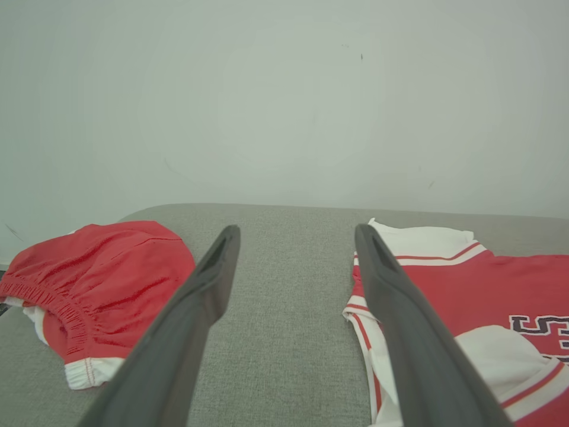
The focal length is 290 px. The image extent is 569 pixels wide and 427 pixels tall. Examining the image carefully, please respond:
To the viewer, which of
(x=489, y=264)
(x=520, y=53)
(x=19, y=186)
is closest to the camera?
(x=489, y=264)

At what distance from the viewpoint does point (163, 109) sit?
0.606 meters

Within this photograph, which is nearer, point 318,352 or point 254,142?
point 318,352

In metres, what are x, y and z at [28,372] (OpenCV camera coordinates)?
(-0.212, 0.131, 0.226)

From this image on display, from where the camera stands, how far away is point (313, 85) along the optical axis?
0.566 metres

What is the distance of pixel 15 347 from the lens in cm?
25.0

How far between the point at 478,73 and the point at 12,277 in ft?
2.541

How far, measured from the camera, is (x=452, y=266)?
30.7cm

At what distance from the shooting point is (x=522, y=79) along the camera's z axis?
0.528 meters

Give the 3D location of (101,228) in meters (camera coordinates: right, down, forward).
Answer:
(-0.242, 0.019, 0.380)

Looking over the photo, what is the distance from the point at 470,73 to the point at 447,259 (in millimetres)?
426

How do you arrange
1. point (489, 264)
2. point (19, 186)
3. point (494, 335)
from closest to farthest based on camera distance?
point (494, 335)
point (489, 264)
point (19, 186)

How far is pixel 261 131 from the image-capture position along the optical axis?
1.994 feet

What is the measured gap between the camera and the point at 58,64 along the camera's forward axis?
0.587 m

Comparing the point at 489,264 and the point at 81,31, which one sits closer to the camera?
the point at 489,264

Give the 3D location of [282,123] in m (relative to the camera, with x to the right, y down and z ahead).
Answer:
(-0.002, -0.186, 0.598)

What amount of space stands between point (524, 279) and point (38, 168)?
0.948 metres

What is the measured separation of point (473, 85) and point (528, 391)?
559mm

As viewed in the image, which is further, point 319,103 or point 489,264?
point 319,103

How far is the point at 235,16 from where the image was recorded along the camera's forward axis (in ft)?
1.746

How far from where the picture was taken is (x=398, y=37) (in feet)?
1.715

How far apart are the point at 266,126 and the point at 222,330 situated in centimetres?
45.4

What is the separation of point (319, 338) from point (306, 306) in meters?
0.037
